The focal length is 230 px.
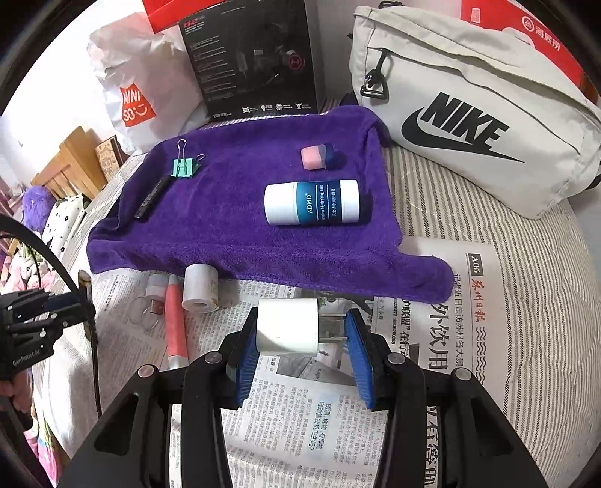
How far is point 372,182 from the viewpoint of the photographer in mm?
190

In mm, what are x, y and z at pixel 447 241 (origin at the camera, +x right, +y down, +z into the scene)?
(124, -13, 175)

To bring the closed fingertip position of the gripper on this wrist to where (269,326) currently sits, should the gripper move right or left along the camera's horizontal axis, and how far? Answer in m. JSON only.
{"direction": "left", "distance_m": 0.017}

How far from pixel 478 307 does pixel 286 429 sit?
0.167 metres

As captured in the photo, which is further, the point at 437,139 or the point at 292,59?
the point at 292,59

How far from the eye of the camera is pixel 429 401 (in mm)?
61

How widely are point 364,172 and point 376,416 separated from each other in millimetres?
216

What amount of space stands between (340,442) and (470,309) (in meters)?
0.134

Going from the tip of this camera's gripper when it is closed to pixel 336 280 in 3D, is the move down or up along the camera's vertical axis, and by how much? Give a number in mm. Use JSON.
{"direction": "up", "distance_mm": 19}

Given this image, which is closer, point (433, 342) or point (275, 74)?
point (433, 342)

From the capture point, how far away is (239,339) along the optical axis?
0.293ft

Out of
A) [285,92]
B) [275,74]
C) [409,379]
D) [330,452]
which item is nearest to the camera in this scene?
[409,379]

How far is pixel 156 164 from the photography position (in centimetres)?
28.5

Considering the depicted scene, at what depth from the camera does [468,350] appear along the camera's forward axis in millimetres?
127

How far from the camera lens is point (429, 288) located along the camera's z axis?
0.144m

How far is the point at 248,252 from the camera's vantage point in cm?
15.5

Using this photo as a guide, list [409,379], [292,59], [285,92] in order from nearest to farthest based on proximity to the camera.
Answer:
[409,379] < [292,59] < [285,92]

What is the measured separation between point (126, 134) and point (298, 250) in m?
0.462

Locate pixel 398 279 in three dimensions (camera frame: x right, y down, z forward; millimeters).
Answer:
(62, 16, 144)

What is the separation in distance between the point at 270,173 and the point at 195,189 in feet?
0.316

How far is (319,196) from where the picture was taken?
172mm

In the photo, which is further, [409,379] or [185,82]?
[185,82]

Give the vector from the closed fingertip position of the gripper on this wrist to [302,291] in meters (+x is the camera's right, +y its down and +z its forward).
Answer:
(-0.004, -0.009, 0.046)

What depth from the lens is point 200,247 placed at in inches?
6.40

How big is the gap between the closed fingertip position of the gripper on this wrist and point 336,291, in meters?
0.046

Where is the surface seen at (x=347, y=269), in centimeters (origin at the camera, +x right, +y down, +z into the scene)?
(2.7, 0.9, 14.7)

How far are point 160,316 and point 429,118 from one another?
1.102ft
